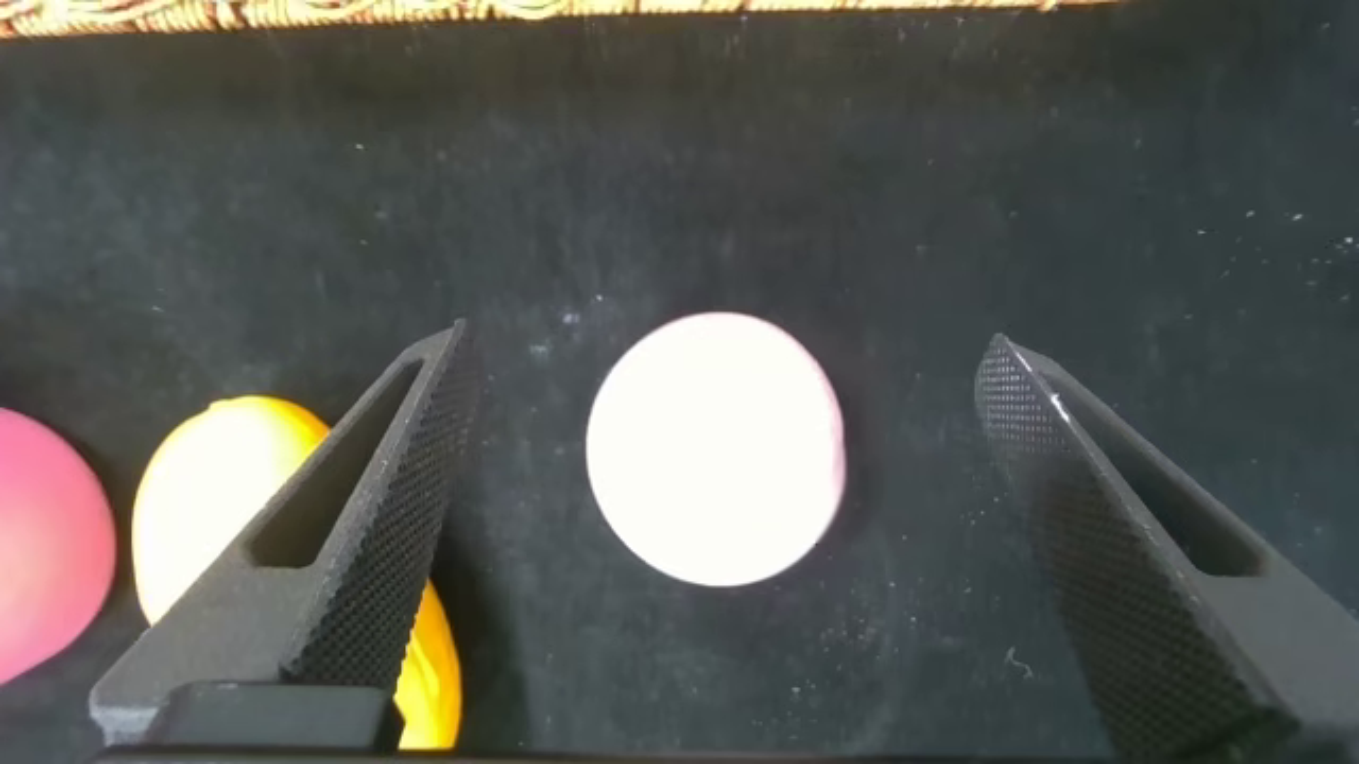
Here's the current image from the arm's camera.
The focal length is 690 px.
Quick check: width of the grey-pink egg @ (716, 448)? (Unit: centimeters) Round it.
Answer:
6 cm.
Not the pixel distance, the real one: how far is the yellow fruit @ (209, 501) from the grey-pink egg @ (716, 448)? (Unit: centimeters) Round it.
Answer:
12 cm.
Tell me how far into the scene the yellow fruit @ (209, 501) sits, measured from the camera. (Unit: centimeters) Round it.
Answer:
16 cm.
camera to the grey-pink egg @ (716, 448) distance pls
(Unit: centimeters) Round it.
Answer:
16 cm.
